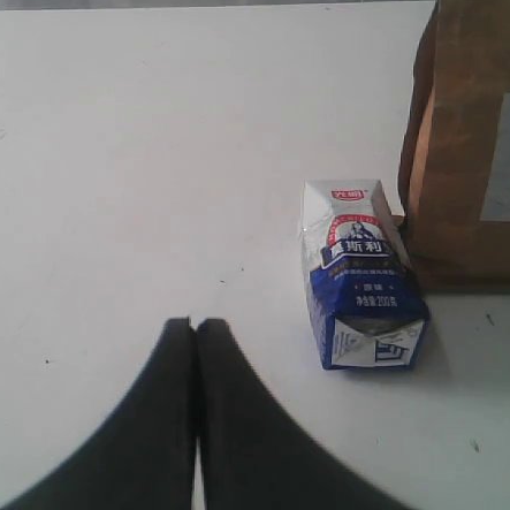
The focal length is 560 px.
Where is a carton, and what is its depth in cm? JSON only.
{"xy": [358, 274], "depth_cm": 26.3}
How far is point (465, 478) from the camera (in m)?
0.237
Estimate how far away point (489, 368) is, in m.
0.279
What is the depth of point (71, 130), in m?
0.491
